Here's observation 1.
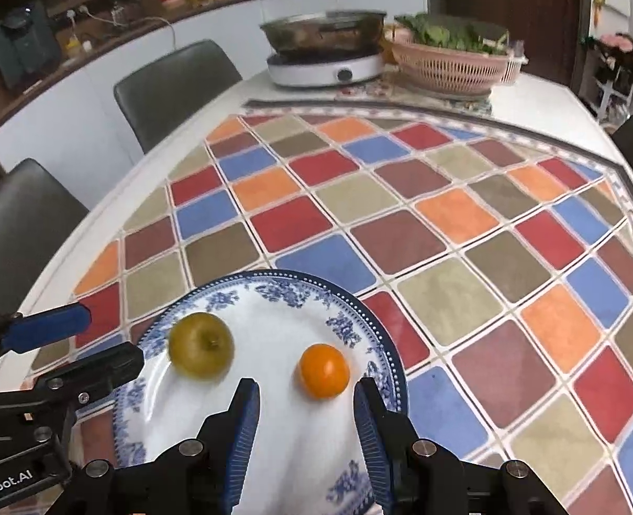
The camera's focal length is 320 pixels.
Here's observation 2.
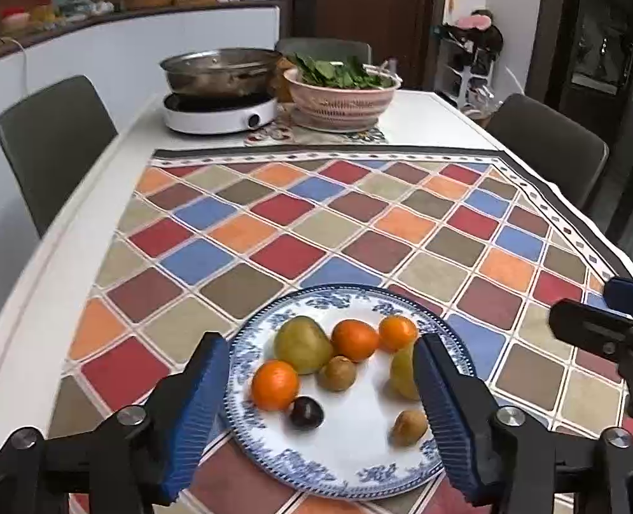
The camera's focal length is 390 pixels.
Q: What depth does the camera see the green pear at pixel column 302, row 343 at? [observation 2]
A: About 30.6 centimetres.
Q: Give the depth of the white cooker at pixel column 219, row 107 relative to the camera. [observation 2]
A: About 70.8 centimetres.
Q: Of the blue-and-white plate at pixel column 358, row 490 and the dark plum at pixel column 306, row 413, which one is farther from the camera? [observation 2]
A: The dark plum.
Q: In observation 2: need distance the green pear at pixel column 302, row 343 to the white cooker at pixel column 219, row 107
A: About 56.8 centimetres.
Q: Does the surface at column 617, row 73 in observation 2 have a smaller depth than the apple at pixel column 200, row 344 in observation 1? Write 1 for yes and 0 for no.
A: 0
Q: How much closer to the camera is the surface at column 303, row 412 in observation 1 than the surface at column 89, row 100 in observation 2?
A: 60.4 centimetres.
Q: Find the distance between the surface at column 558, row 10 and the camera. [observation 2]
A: About 134.4 centimetres.
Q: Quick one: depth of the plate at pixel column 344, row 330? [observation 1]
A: About 22.6 centimetres.
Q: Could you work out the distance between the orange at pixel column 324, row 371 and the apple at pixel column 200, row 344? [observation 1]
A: About 8.3 centimetres.
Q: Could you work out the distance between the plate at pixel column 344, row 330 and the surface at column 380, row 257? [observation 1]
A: About 8.4 centimetres.
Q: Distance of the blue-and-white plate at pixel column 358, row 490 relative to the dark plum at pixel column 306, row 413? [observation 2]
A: About 7.1 centimetres.
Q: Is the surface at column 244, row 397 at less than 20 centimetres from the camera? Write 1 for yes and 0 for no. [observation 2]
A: 0
